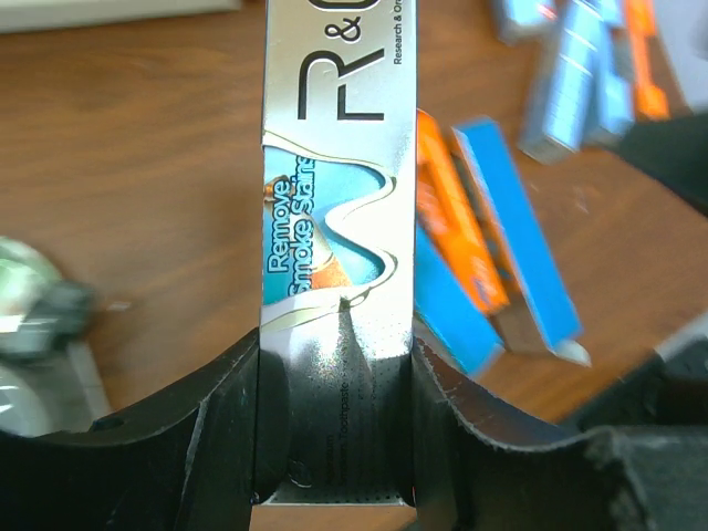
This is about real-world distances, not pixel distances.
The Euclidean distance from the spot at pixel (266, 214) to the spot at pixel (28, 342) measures 14 centimeters.
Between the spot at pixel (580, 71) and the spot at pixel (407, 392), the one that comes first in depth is the spot at pixel (407, 392).
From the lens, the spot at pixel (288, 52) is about 13 centimeters away.
